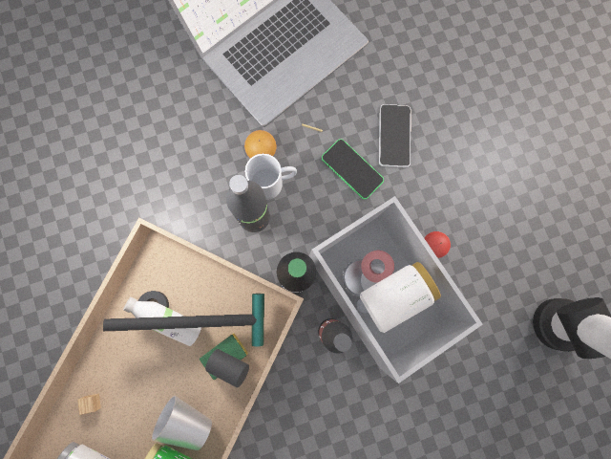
From where the picture was taken, the cylinder at <227, 368> is about eight hundred fifty-one millimetres away.
The real-world distance between the mug at <267, 174> and the cylinder at <227, 368> is approximately four hundred fifty millimetres.
The distance from the camera to the cup at <181, 426> is eight hundred forty-two millimetres.
The camera sees the mug at <267, 174> at a depth of one thousand seventeen millimetres.
From the lens, the surface at <402, 341> is about nine hundred sixty-seven millimetres away.
